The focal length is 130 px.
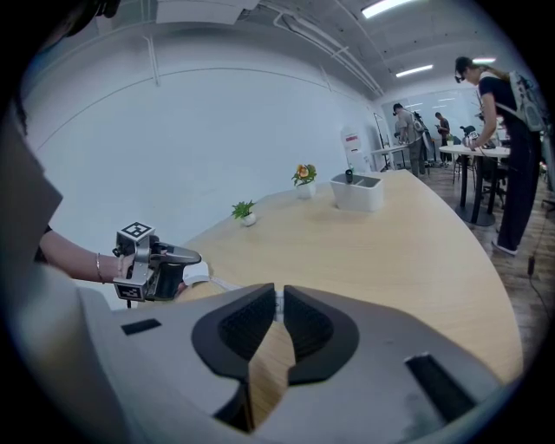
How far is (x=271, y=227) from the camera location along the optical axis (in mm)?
419

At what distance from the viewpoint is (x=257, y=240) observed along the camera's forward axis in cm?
36.6

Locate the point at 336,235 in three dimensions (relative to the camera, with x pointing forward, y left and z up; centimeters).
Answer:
(25.6, -11.9, -3.5)

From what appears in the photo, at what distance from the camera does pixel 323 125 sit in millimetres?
1690

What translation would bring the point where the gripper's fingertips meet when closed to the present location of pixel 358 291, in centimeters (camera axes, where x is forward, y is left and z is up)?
(2.6, -10.5, -3.7)

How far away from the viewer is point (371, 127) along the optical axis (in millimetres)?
3040

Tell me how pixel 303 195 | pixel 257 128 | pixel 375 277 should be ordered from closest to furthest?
pixel 375 277
pixel 303 195
pixel 257 128

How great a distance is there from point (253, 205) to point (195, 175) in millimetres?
511

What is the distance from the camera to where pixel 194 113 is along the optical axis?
2.586ft

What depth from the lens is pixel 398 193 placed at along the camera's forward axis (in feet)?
1.00

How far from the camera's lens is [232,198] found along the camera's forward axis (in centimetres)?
104.7

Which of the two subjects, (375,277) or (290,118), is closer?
(375,277)

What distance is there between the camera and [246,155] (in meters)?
1.09

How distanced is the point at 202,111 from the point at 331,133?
1852mm

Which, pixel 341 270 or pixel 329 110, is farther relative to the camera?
pixel 329 110

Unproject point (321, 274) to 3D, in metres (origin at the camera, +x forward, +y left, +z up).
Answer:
(0.182, -0.064, -0.084)

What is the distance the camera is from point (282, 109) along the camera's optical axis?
4.128 feet

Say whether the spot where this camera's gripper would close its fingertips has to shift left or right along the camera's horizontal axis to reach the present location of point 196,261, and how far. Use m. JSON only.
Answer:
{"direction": "left", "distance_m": 0.180}

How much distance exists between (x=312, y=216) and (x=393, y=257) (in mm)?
255

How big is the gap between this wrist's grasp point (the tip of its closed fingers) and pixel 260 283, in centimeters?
11.9

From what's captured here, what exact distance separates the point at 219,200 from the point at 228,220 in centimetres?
32.6

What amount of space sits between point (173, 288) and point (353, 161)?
262.1cm

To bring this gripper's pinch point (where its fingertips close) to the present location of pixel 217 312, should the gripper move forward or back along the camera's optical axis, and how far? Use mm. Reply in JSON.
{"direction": "back", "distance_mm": 45}

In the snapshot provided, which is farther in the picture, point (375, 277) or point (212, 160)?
point (212, 160)

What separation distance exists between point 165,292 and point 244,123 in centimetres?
134.5

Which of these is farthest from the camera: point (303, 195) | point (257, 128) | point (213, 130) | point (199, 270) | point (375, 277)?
point (257, 128)

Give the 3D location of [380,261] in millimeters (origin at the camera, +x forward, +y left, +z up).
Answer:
(156, -147, -62)
